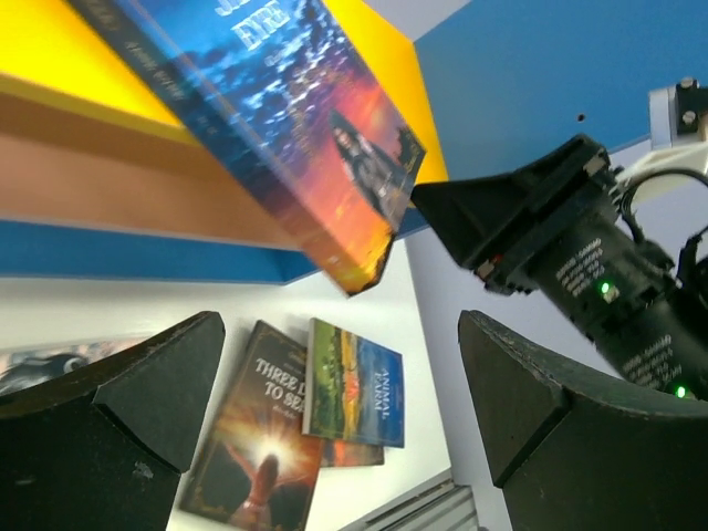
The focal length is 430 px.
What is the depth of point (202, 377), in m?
0.132
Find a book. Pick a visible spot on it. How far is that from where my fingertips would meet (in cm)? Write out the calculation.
Where the fingertips would meet: pixel (339, 318), depth ≈ 14.9 cm
Book: pixel (355, 404), depth ≈ 57.7 cm
Forward = object depth - fingertip depth = 57.7 - 14.9 = 42.8 cm
Right of the fingertips ≈ 0.4 cm
Down from the fingertips ≈ 16.1 cm
Distance = √(forward² + right² + down²) = √(42.8² + 0.4² + 16.1²) = 45.7 cm
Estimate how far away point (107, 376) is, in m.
0.088
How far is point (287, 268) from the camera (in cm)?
58.2
